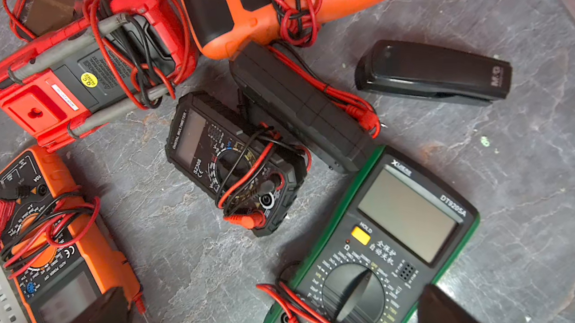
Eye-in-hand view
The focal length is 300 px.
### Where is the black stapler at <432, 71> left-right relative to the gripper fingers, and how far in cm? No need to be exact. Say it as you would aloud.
eleven centimetres to the right

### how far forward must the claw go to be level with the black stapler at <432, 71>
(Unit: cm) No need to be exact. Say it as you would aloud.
fourteen centimetres

